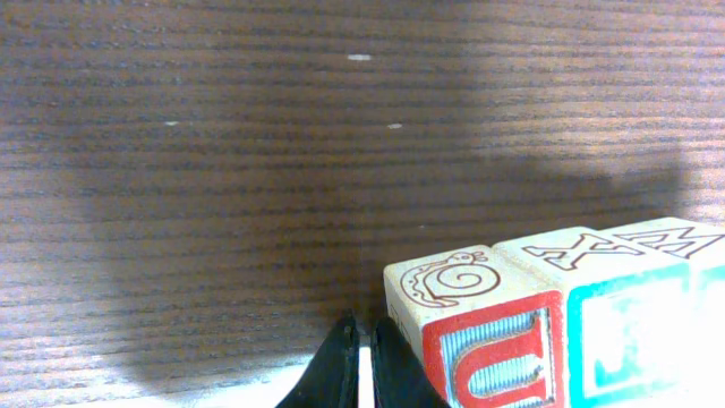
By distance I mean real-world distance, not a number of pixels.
[request] I'd like to know the distance between pixel (261, 210) and pixel (482, 278).
[reply] ~53mm
[request] How far off is pixel (35, 349) from pixel (152, 102)?
[reply] ~63mm
[request] please estimate depth for pixel (35, 349)
[reply] ~83mm
[request] How far away from the viewer does pixel (348, 19) sit?
[reply] ~83mm
[request] From the camera, how far is pixel (261, 210)?
[reply] ~87mm
